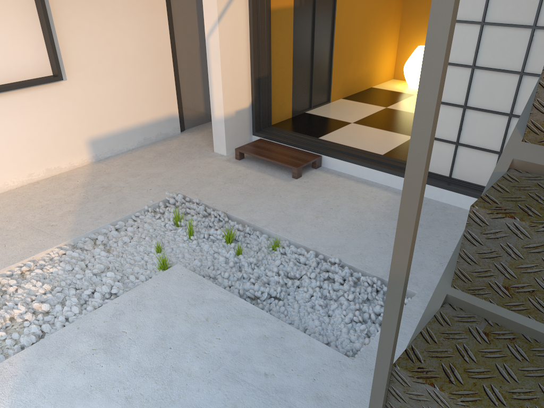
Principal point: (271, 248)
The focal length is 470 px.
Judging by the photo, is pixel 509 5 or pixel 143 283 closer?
pixel 143 283

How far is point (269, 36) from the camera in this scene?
4.16m

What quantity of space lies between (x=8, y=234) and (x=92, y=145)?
131cm

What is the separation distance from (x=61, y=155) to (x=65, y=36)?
934mm

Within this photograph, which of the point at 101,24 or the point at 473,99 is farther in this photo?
the point at 101,24

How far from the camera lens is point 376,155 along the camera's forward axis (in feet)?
12.8

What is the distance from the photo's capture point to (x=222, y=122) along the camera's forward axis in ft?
13.6

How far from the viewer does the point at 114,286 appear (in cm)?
262

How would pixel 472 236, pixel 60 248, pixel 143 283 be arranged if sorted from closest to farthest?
pixel 472 236
pixel 143 283
pixel 60 248

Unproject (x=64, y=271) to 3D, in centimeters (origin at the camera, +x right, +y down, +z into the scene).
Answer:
(-125, 14, 282)

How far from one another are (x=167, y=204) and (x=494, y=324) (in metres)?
2.95

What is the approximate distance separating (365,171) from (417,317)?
1.80 metres

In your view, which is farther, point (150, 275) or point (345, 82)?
point (345, 82)

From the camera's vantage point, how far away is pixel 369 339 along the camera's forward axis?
7.51 ft

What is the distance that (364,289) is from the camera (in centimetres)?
261

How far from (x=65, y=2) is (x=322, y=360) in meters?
3.33

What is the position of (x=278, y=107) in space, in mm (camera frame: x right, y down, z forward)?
(60, -1393, 4643)

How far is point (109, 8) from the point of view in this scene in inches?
151

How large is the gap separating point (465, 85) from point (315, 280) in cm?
173

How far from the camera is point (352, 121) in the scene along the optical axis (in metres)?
4.73

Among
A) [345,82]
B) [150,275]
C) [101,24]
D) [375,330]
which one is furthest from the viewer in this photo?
[345,82]

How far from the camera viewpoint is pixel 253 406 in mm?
1869

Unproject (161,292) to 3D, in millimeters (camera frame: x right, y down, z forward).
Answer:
(-590, 238, 2496)
